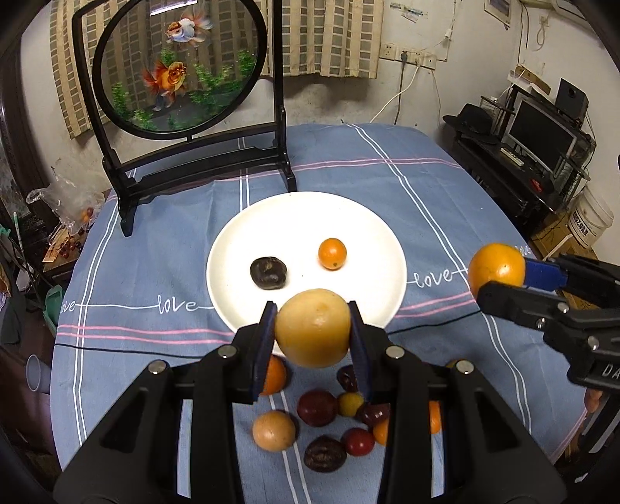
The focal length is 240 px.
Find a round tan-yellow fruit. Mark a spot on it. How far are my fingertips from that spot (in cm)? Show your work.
Where the fingertips would meet: pixel (309, 307), depth ≈ 13.1 cm
Round tan-yellow fruit: pixel (312, 328), depth ≈ 9.4 cm
Ahead = object depth - fingertip depth = 9.4 - 13.1 = -3.7 cm
Right of the fingertips ≈ 0.1 cm
Down from the fingertips ≈ -0.1 cm
Straight-line distance = √(ahead² + right² + down²) = √((-3.7)² + 0.1² + (-0.1)²) = 3.7 cm
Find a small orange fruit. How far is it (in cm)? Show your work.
Location: (332, 253)
Edge pixels: (332, 238), (332, 270)
Apparent size = 270 - 238 = 32 px
True size ≈ 4.1 cm
Depth = focal length · true size / apparent size = 240 · 4.1 / 32 = 30.7 cm
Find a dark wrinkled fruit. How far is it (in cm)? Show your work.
Location: (268, 272)
Edge pixels: (250, 273), (287, 273)
Apparent size = 287 - 250 = 37 px
True size ≈ 4.6 cm
Depth = focal length · true size / apparent size = 240 · 4.6 / 37 = 29.8 cm
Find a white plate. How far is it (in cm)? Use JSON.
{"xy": [372, 233], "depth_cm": 34.0}
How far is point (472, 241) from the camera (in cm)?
34.6
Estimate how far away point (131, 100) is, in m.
0.255
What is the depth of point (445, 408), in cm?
5.7
